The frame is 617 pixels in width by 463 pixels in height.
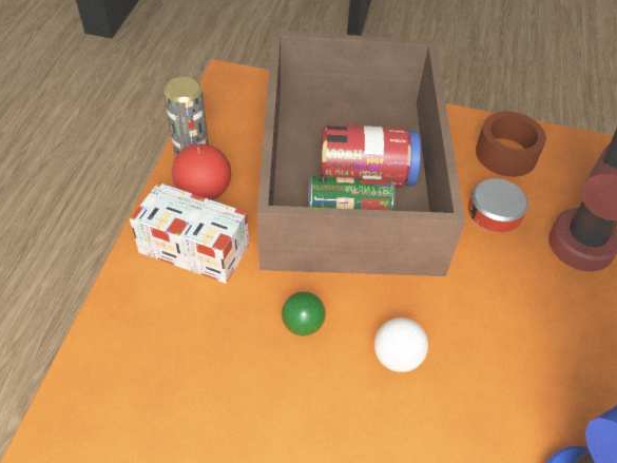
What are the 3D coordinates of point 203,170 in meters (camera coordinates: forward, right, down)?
(0.922, -0.145, -0.084)

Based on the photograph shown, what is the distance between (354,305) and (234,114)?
41.6cm

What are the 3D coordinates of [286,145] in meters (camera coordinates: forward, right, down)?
(1.058, -0.035, -0.138)

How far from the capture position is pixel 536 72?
2401mm

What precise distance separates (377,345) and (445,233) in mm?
172

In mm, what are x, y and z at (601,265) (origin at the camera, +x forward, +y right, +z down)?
(907, 417, 47)

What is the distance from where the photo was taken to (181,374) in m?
0.799

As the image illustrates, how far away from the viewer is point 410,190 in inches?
39.59

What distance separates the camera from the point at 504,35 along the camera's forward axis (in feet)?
8.335

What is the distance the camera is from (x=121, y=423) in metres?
0.758

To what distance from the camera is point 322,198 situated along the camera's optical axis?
908mm

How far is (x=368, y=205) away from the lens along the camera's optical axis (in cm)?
91.0

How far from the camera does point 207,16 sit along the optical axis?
2524 millimetres

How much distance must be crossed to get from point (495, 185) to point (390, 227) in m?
0.240

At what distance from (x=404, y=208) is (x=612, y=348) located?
351 mm

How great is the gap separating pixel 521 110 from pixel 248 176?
1.537 m

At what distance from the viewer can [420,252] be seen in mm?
865
